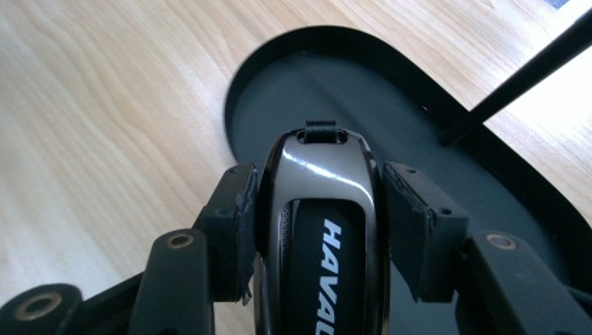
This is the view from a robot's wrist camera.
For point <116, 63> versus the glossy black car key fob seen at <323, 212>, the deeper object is point <116, 63>.
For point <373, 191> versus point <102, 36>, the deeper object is point <102, 36>.
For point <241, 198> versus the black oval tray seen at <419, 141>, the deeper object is the black oval tray seen at <419, 141>.
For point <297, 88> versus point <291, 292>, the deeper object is point <297, 88>.
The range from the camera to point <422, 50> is 28.1 cm.
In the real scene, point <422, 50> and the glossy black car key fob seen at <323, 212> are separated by 25.1 cm, point to point.
